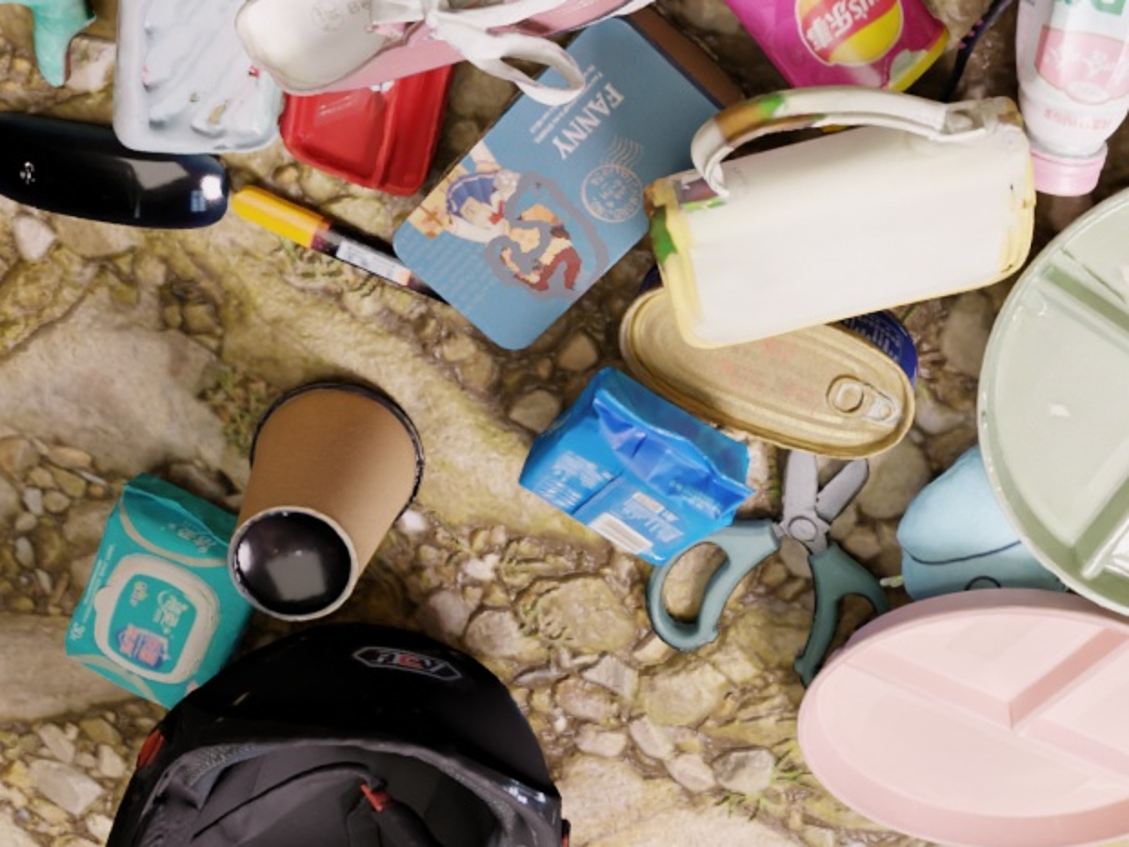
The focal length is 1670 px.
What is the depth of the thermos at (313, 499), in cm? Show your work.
Edges: (322, 380), (322, 617)
True span parallel to the image plane: about 12.2 cm
Apparent span = 617 - 380 = 237 px
Depth = focal length * true span / apparent span = 1670 * 12.2 / 237 = 86.0 cm
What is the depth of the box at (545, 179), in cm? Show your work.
Edges: (696, 46), (449, 305)
True span parallel to the image plane: about 16.8 cm
Apparent span = sqrt((696 - 449)^2 + (305 - 46)^2) = 358 px
Depth = focal length * true span / apparent span = 1670 * 16.8 / 358 = 78.4 cm
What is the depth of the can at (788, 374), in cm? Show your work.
Edges: (619, 344), (915, 396)
True span parallel to the image plane: about 14.8 cm
Apparent span = sqrt((915 - 619)^2 + (396 - 344)^2) = 301 px
Depth = focal length * true span / apparent span = 1670 * 14.8 / 301 = 82.1 cm
